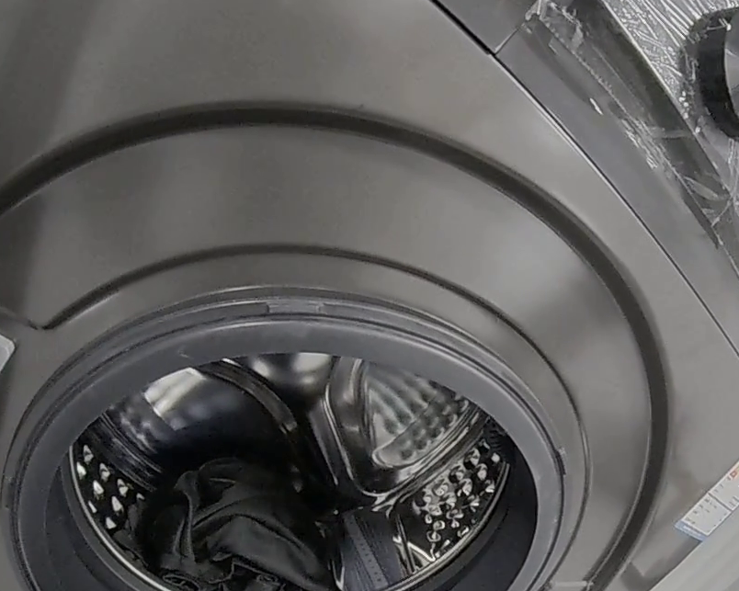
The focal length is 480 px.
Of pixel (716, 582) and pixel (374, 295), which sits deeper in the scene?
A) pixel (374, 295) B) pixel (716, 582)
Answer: B) pixel (716, 582)
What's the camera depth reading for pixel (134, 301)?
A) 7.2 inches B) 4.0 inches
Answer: A) 7.2 inches
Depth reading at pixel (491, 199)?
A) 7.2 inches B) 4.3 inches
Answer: A) 7.2 inches
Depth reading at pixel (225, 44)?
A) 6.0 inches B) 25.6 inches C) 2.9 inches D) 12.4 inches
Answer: A) 6.0 inches
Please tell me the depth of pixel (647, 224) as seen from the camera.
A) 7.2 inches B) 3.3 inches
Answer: A) 7.2 inches
